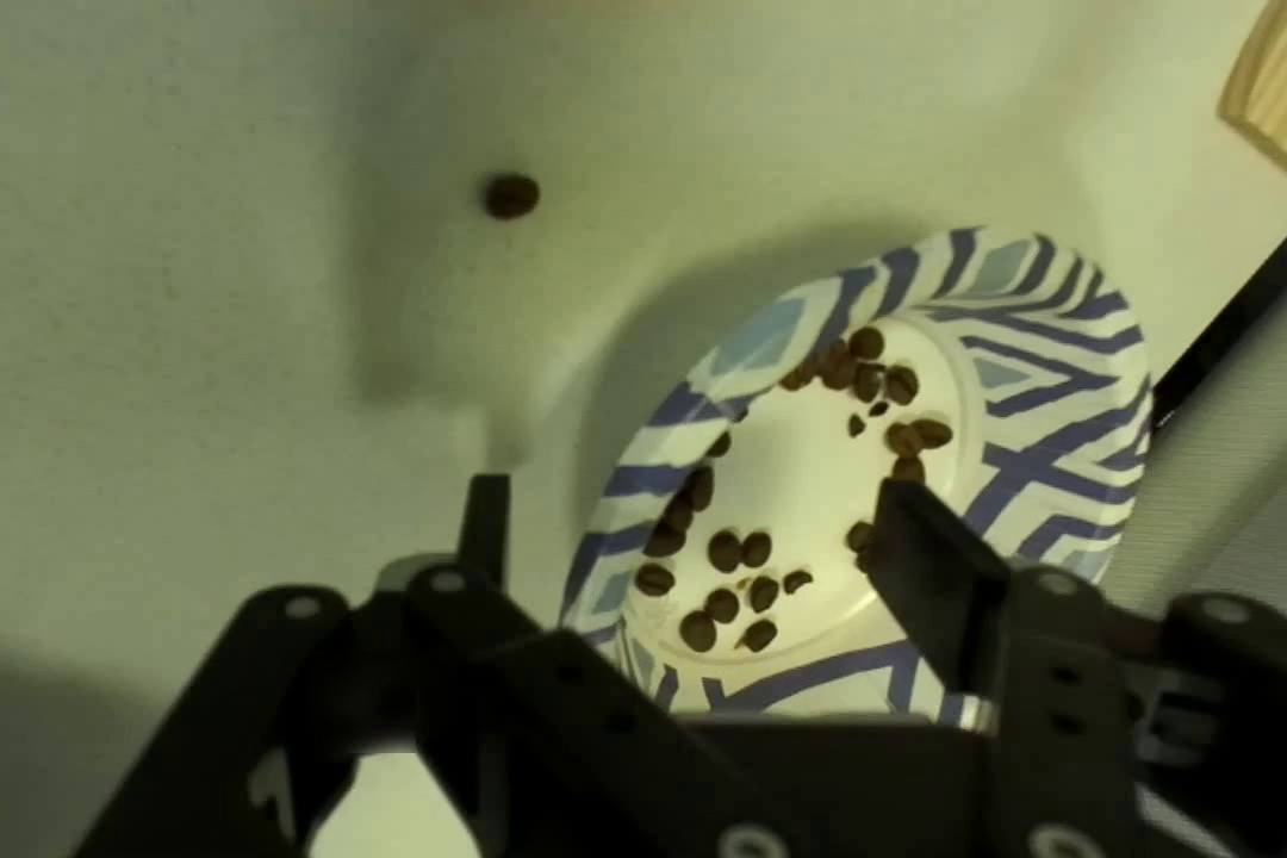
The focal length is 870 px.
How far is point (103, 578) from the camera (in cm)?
15.9
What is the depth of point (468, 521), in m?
0.14
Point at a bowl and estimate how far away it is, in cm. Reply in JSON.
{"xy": [1055, 399], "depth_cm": 20.2}
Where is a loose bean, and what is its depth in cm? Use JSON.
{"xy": [511, 197], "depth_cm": 15.3}
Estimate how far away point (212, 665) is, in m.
0.10
